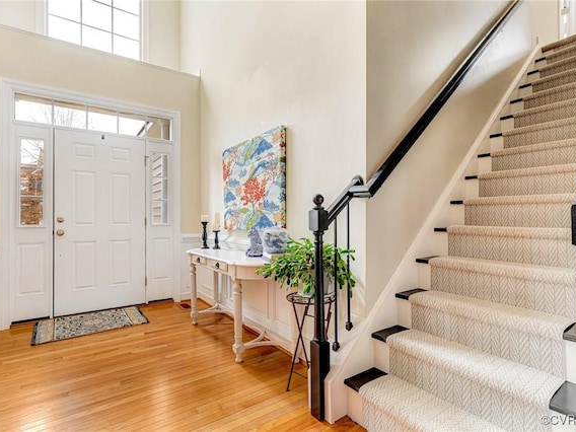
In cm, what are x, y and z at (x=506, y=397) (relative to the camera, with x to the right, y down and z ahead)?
(85, 71, 128)

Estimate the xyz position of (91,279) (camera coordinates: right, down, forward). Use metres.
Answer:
(-2.18, 0.70, 3.50)

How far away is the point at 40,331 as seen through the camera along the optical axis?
2.92 m

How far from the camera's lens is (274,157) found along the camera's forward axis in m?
2.66

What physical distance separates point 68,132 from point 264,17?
2.37 m

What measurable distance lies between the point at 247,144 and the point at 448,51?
178cm

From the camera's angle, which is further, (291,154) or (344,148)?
(291,154)

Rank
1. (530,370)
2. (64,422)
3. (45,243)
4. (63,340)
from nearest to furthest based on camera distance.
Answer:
(530,370)
(64,422)
(63,340)
(45,243)

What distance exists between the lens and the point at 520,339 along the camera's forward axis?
4.75 feet

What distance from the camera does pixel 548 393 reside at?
120 cm

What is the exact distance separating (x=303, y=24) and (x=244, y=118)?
106cm

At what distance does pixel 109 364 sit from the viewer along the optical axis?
7.57 feet

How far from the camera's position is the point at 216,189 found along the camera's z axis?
3774mm

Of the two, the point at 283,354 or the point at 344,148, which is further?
the point at 283,354

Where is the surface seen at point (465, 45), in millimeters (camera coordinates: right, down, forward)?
(1391, -1338, 2556)

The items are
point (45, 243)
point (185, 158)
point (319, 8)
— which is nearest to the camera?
point (319, 8)

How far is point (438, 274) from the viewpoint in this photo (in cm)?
200

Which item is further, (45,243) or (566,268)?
(45,243)

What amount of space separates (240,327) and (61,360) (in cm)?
137

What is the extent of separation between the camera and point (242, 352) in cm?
239

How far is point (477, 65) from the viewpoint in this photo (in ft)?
8.56

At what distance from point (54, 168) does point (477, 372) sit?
3948 mm

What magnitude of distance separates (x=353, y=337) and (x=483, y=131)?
2.04 metres
